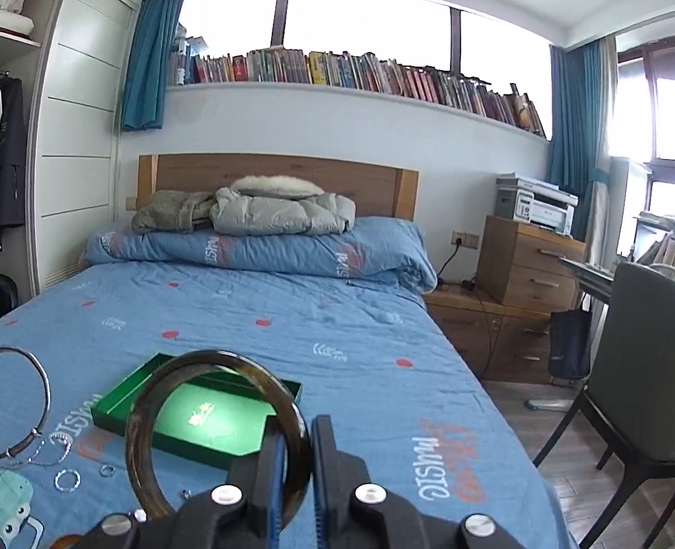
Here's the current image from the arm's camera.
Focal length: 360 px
> Find a green tray and give the pixel. Write "null" for anything that's not in the picture.
column 111, row 404
> Camera distance of the spot at pixel column 501, row 362 (meters)? Use a full sentence.
The camera's distance to the spot at pixel column 501, row 362 comes out to 1.75 m.
